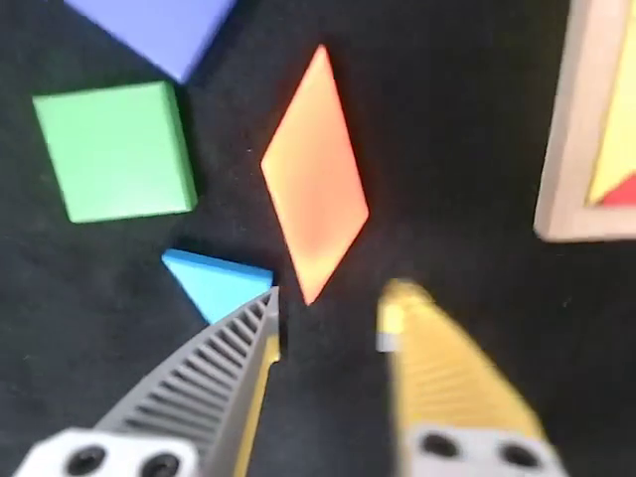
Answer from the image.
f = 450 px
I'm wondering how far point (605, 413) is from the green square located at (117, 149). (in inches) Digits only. 7.7
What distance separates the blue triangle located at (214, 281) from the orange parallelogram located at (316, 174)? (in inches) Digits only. 1.8
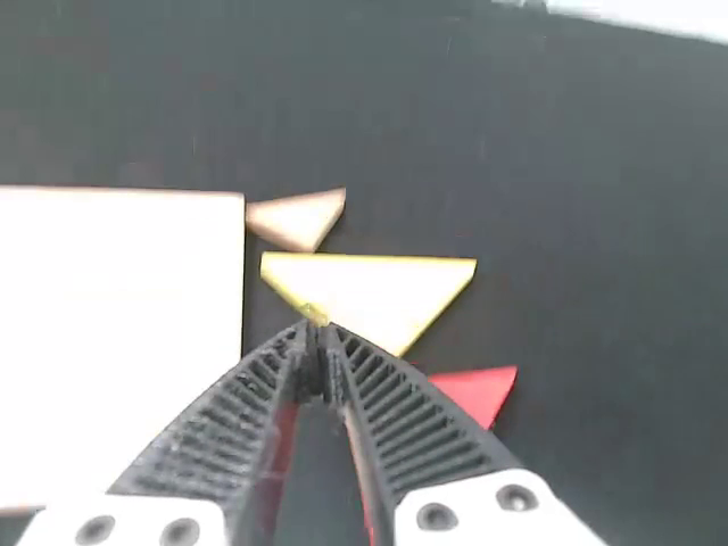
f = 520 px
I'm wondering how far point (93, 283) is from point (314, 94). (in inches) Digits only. 6.6
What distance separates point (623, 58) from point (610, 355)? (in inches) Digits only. 10.2
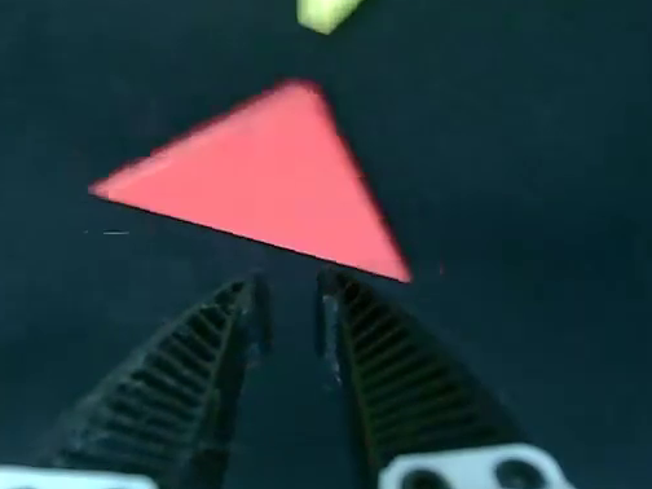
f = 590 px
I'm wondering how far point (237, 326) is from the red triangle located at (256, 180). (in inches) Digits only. 2.6
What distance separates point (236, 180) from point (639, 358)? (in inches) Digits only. 6.0
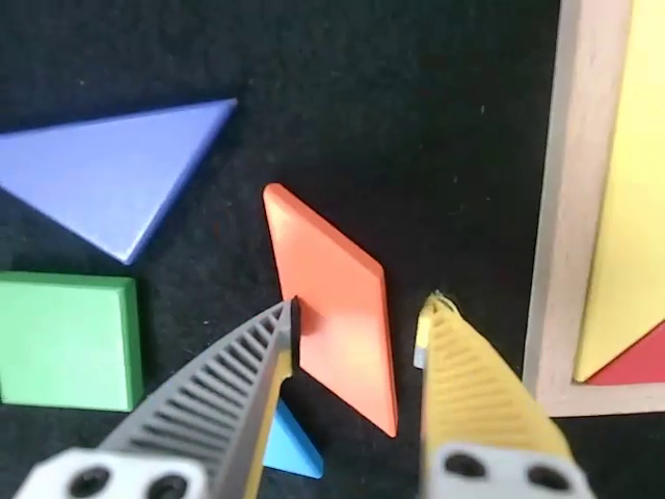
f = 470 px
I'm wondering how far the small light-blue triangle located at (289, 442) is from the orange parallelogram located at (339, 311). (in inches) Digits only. 1.5
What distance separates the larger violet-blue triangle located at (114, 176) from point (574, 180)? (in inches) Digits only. 4.1
